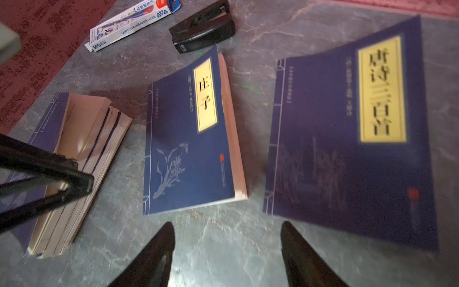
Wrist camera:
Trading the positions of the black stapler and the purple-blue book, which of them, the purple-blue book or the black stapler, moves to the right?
the black stapler

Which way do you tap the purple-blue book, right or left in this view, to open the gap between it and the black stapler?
right

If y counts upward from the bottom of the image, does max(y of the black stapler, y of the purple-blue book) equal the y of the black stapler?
yes

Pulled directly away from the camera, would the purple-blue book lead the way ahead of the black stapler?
no

